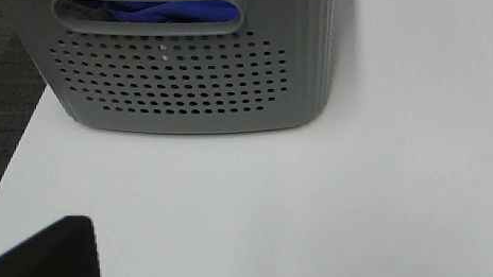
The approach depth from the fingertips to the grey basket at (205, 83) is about 10.9 inches.
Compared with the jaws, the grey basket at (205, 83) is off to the left.
